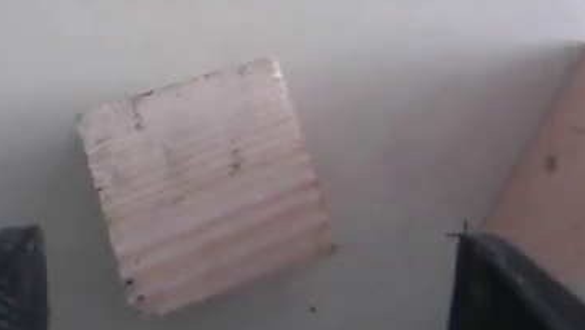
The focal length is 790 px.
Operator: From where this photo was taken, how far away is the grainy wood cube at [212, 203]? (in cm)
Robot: Around 18.6 cm
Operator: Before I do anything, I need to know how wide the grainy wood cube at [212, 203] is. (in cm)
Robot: Around 4.9 cm
